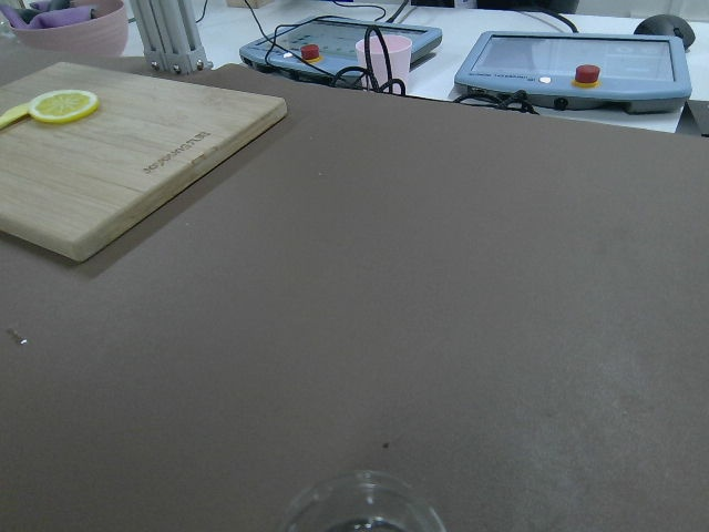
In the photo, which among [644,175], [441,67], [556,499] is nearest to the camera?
[556,499]

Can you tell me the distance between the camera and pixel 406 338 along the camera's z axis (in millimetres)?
267

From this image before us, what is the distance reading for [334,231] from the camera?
34.3 cm

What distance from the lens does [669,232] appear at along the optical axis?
1.038 ft

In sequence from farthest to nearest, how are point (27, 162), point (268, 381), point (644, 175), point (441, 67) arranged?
point (441, 67) > point (27, 162) > point (644, 175) > point (268, 381)

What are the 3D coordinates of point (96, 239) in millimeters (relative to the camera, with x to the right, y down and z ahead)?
(-170, -16, 337)

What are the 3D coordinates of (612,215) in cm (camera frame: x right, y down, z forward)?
(16.7, -3.2, 33.3)

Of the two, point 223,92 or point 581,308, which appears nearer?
point 581,308

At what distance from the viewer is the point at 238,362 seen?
0.263m

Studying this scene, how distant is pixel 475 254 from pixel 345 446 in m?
0.147

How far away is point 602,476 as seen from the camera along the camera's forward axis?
0.205 metres

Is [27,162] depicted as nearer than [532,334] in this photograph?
No

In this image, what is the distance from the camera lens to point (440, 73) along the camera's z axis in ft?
2.618

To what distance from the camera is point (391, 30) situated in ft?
2.900

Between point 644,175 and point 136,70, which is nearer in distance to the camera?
point 644,175

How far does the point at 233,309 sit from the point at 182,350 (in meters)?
0.036

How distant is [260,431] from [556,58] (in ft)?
2.352

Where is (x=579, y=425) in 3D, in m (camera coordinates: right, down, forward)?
(0.097, 0.070, 0.223)

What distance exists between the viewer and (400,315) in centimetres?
28.0

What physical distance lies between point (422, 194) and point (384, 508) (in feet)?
0.820

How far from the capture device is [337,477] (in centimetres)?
21.3

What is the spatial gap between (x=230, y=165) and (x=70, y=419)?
0.236m

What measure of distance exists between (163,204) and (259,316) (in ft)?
0.482
